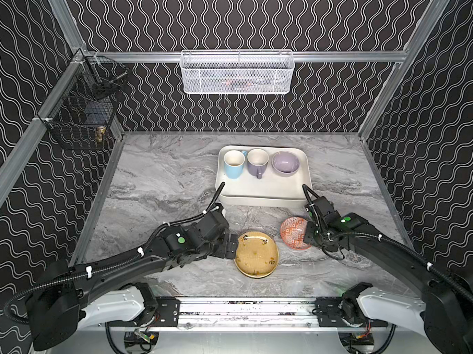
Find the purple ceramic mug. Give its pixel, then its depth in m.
(258, 158), 1.084 m
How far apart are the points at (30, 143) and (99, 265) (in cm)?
42.0
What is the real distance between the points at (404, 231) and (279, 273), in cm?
53.2
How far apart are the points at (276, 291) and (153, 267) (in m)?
0.459
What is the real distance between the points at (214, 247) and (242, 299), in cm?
23.3
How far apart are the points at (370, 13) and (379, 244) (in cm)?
75.8
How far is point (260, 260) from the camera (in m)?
0.837
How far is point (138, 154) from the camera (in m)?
1.151
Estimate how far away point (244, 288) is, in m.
0.805
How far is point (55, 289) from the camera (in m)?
0.465
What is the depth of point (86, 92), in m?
1.005
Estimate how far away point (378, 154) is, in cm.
115.5
